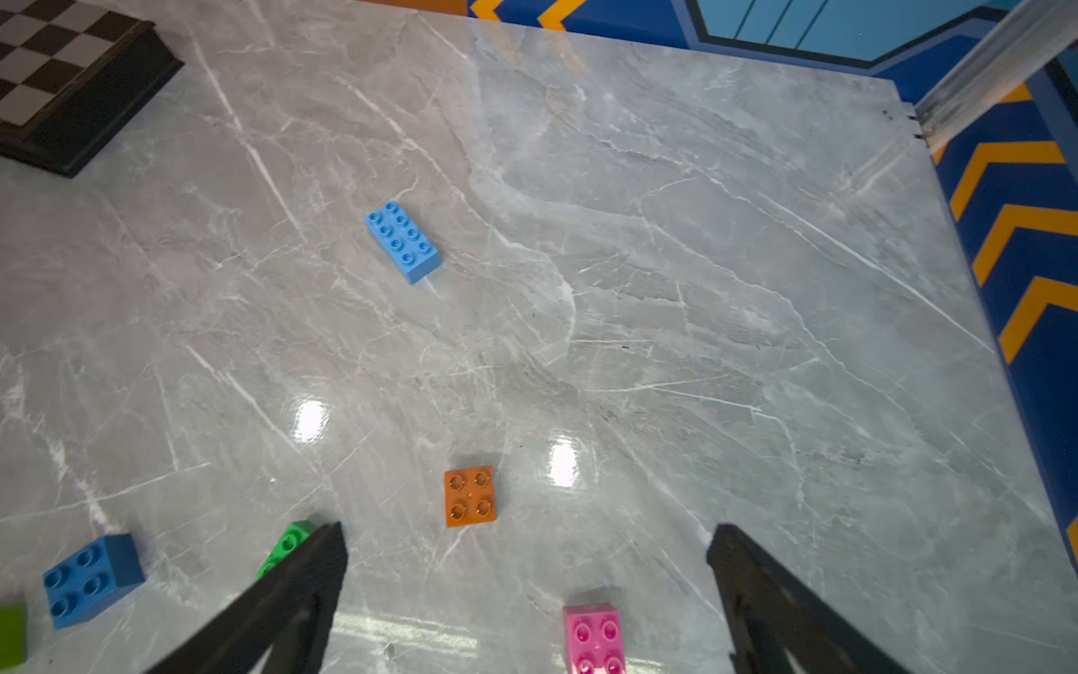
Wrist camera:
1. In a left-right flipped copy of this picture, which side would the pink brick at [593, 623] be on relative to the light-blue lego brick at [413, 254], left or right?
left
2. Consider two statements: the pink brick at [593, 623] is to the right of the light-blue lego brick at [413, 254], and the pink brick at [593, 623] is to the left of the light-blue lego brick at [413, 254]. Which statement holds, the second claim or the first claim?
the first claim
